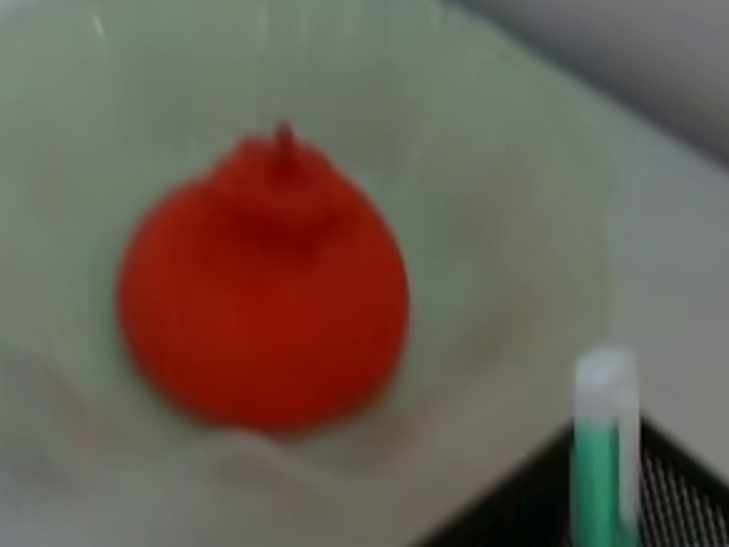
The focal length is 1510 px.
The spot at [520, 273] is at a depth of 47.0 cm.
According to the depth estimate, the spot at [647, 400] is 46.9 cm from the camera.
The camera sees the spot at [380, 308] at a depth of 43.6 cm.
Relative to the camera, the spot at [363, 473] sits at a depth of 44.0 cm.
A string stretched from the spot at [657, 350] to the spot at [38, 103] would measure 21.3 cm.
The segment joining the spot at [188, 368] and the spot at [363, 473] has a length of 6.0 cm.
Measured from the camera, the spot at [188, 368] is 42.7 cm away.
